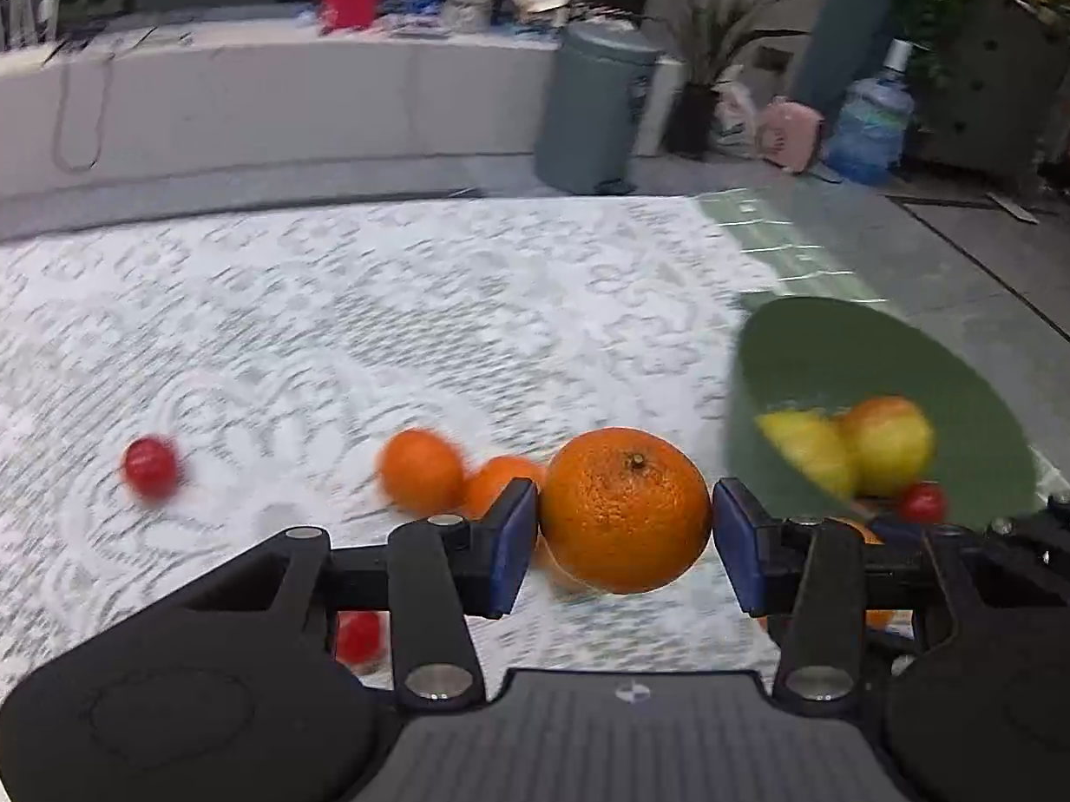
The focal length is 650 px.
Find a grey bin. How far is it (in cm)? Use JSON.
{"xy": [601, 78], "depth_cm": 142.5}
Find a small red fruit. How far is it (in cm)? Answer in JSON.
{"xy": [148, 463], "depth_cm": 24.1}
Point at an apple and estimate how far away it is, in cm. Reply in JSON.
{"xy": [890, 439], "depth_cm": 35.4}
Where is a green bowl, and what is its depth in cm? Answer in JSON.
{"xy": [804, 352], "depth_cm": 41.2}
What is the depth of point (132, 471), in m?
0.23
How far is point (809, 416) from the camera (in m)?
0.34
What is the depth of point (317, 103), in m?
1.32
